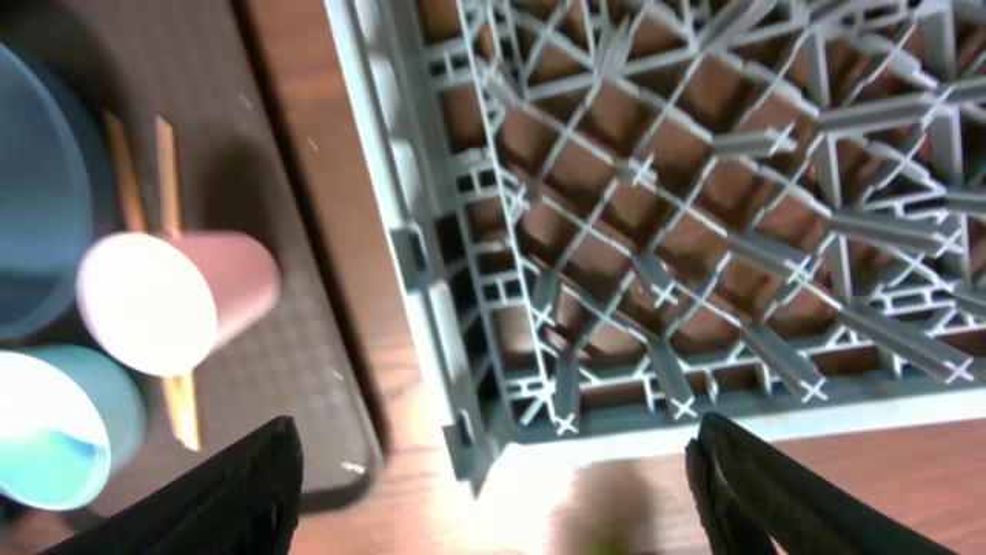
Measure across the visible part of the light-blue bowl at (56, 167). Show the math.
Actual span: about 14.9 cm
Edge pixels: (58, 80), (58, 316)
Span in the image = 316 - 80 = 236 px
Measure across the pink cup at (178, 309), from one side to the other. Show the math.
Actual span: about 7.4 cm
Edge pixels: (177, 238), (180, 374)
Span in the image = sqrt((180 - 177)^2 + (374 - 238)^2) = 136 px
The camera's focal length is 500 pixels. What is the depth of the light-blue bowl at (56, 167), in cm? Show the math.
Distance from the camera = focal length * actual span / span in the image = 500 * 14.9 / 236 = 31.6 cm
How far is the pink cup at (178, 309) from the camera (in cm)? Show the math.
Distance from the camera = focal length * actual span / span in the image = 500 * 7.4 / 136 = 27.2 cm
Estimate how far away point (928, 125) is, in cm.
24.9
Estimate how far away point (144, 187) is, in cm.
34.4
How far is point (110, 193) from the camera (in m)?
0.326
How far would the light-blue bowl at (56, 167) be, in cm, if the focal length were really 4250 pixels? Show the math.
Distance from the camera = focal length * actual span / span in the image = 4250 * 14.9 / 236 = 268.3 cm
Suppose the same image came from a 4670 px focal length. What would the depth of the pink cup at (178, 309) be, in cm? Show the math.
Distance from the camera = focal length * actual span / span in the image = 4670 * 7.4 / 136 = 254.1 cm
